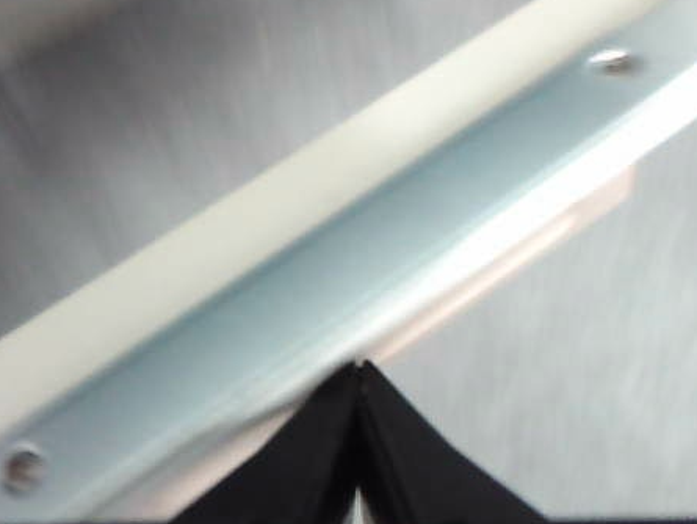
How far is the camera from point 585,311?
0.931 feet

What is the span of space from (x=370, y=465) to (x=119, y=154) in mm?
183

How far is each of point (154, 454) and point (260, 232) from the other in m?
0.043

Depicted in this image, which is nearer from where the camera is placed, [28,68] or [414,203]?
[414,203]

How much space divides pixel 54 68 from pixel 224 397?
0.181 m

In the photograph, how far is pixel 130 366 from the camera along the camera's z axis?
0.392 ft

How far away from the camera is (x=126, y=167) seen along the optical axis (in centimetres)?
25.3

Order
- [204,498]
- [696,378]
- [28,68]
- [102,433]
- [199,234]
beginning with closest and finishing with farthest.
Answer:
[204,498] < [102,433] < [199,234] < [28,68] < [696,378]

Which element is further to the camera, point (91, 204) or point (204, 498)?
point (91, 204)

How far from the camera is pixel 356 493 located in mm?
117

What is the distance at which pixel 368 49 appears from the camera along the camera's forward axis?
0.869 ft

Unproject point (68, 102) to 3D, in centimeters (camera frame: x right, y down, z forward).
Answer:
(-9.8, -5.6, 24.9)

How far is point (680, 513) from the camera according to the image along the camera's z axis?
0.295m

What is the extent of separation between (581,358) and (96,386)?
0.214 meters

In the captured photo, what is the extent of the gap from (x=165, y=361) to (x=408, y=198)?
0.051 metres

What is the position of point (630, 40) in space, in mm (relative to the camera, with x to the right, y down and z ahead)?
(55, -43, 137)

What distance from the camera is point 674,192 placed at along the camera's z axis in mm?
288

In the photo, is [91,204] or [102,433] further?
[91,204]

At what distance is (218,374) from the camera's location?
117 millimetres

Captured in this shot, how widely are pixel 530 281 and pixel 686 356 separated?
0.245 feet

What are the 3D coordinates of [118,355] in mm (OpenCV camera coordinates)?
(-40, 16, 123)

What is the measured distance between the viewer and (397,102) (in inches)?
5.60

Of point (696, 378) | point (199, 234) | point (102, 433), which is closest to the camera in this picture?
point (102, 433)
